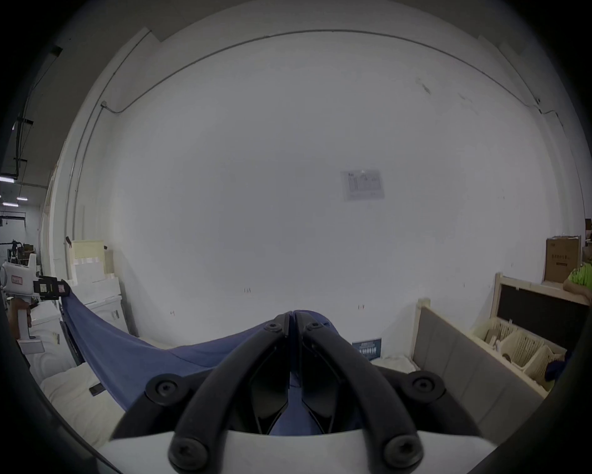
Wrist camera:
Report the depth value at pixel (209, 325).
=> 38.1 inches
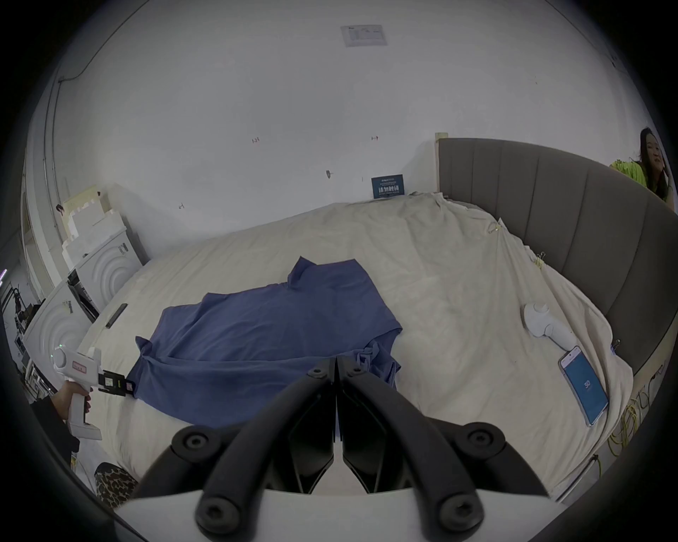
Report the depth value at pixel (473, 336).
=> 11.1 inches
